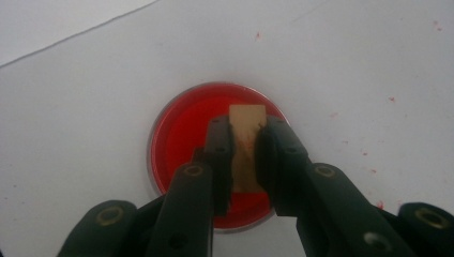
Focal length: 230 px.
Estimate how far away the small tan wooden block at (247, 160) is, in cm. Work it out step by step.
True size ≈ 3.5 cm
Edge pixels: (247, 105), (247, 192)
Size in the image = 192 - 105 = 87 px
Depth = focal length * true size / size in the image = 230 * 3.5 / 87 = 9.3 cm
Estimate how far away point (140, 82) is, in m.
0.14
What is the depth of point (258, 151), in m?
0.09
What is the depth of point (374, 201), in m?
0.14
